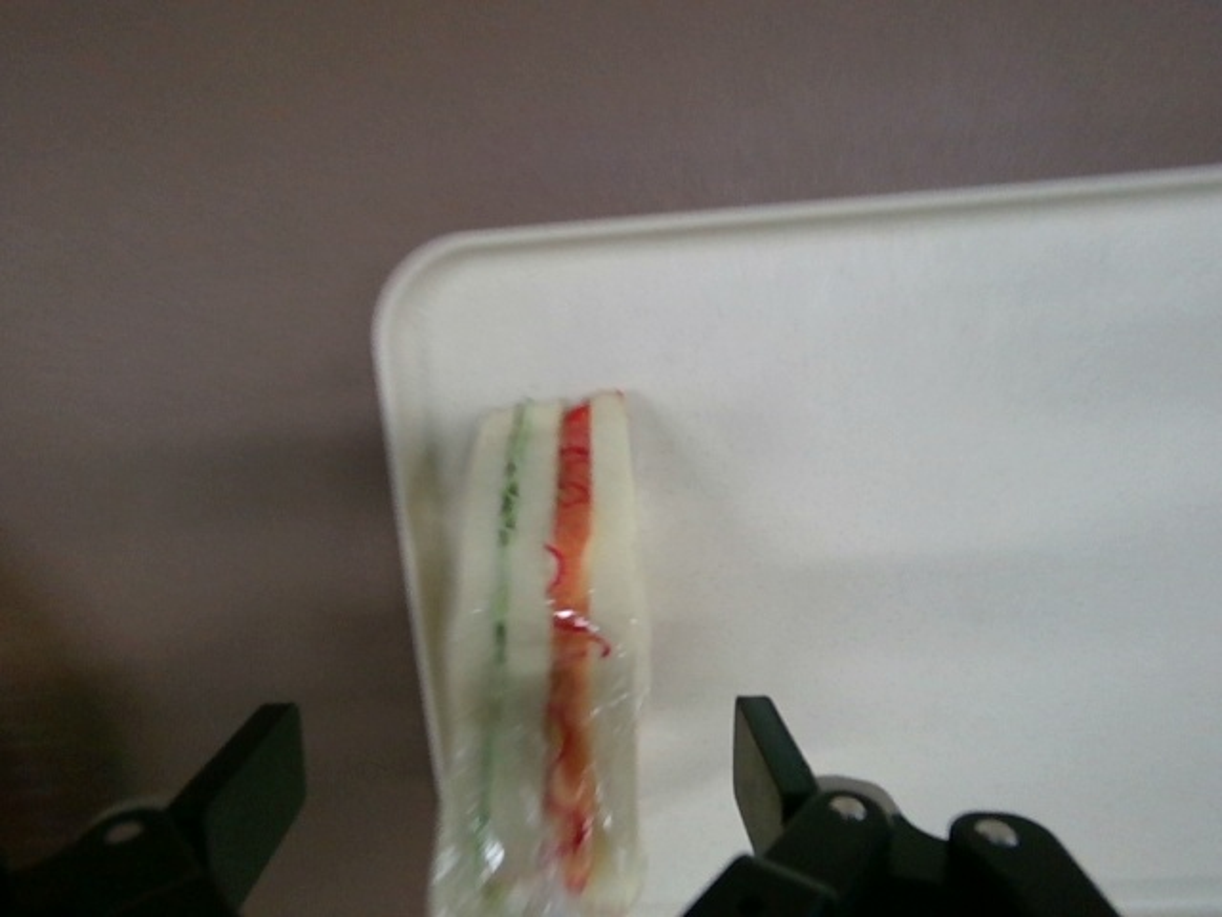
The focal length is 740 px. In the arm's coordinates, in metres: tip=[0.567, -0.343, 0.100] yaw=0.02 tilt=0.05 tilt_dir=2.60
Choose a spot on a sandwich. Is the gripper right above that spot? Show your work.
Sandwich: at (543, 671)
Where the gripper would land: (574, 654)
Offset right in the image ≈ -0.008 m
Offset up in the image ≈ -0.003 m
Image right, in the arm's axes = (cos(yaw), sin(yaw)) = (cos(0.02), sin(0.02)) = (1.000, 0.020)
Image up, in the arm's axes = (-sin(yaw), cos(yaw)) = (-0.020, 1.000)
Move = offset right * image right + offset up * image up = -0.008 * (1.000, 0.020) + (-0.003) * (-0.020, 1.000) = (-0.008, -0.003) m
Target = tip + move = (0.567, -0.343) + (-0.008, -0.003) = (0.559, -0.346) m
Length of the move = sqrt((-0.008)^2 + (-0.003)^2) = 0.009 m
Lined up (within 0.02 m)? 0.009 < 0.02, so yes
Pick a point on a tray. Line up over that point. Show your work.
Tray: at (917, 495)
Where the gripper would land: (574, 654)
Offset right in the image ≈ 0.113 m
Offset up in the image ≈ 0.029 m
Image right, in the arm's axes = (cos(yaw), sin(yaw)) = (cos(0.02), sin(0.02)) = (1.000, 0.020)
Image up, in the arm's axes = (-sin(yaw), cos(yaw)) = (-0.020, 1.000)
Move = offset right * image right + offset up * image up = 0.113 * (1.000, 0.020) + 0.029 * (-0.020, 1.000) = (0.112, 0.031) m
Target = tip + move = (0.567, -0.343) + (0.112, 0.031) = (0.679, -0.312) m
Length of the move = sqrt(0.112^2 + 0.031^2) = 0.116 m
Lined up before the move (within 0.02 m)? 0.116 >= 0.02, so no
